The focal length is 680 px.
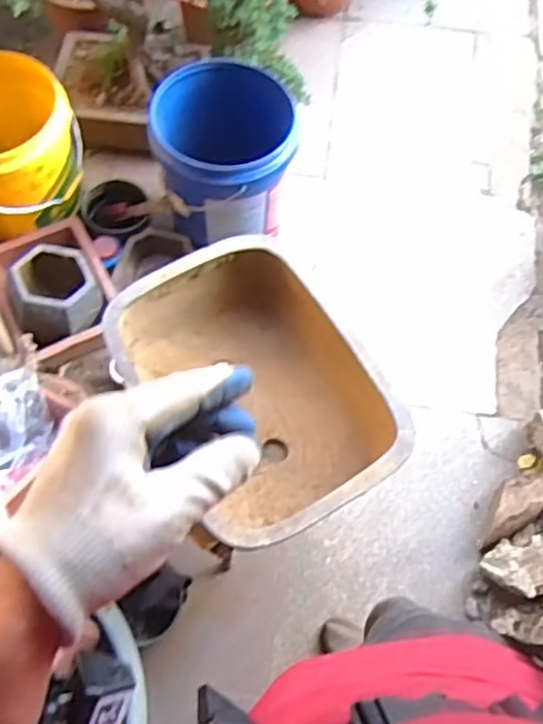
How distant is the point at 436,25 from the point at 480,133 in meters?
0.39

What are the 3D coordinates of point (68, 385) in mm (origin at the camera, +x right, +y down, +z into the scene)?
(-379, 44, 1285)

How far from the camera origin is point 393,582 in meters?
1.37

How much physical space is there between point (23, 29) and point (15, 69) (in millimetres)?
549

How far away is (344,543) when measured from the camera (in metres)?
1.38

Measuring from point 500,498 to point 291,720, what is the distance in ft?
3.39

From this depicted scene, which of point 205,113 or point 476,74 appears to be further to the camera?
point 476,74

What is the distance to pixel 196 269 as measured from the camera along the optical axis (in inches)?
44.56

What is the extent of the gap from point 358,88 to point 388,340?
791 mm

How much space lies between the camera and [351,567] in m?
1.37

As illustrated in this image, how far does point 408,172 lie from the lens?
180.0 cm

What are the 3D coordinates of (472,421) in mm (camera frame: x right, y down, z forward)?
(444, 131, 1494)

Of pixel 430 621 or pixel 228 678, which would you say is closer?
pixel 430 621

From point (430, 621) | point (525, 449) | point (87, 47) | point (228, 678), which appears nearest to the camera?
point (430, 621)

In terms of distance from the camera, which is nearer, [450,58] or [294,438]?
[294,438]

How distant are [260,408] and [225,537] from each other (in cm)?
29.3

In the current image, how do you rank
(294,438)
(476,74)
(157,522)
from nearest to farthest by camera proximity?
(157,522) < (294,438) < (476,74)

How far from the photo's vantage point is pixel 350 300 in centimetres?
156.2

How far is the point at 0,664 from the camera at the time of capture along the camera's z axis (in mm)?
279

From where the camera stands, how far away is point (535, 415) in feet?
4.90

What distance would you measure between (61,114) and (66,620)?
1.30 metres

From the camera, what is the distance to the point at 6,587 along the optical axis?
0.971ft

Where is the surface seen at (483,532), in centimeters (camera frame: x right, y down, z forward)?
(44.3, 35.5, 140.6)
